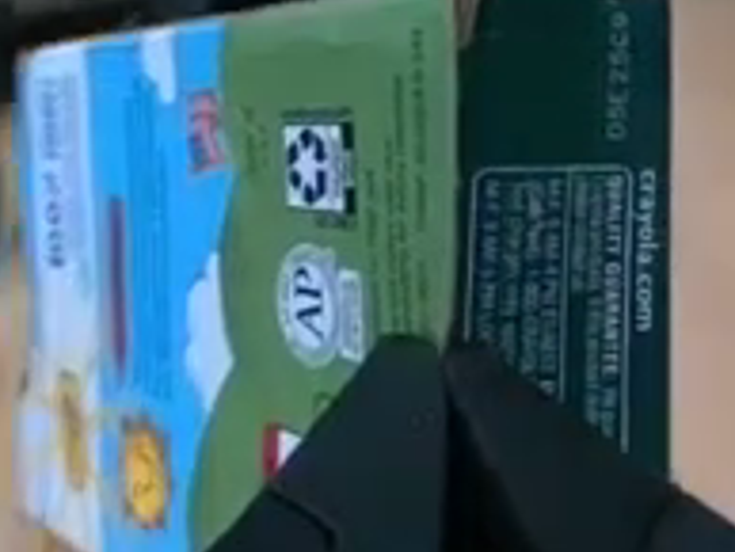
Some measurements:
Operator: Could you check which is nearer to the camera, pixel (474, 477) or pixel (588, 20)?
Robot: Pixel (474, 477)
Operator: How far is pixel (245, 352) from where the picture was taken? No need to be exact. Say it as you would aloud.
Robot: Fourteen centimetres
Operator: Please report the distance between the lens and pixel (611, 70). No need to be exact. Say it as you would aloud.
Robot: Eleven centimetres
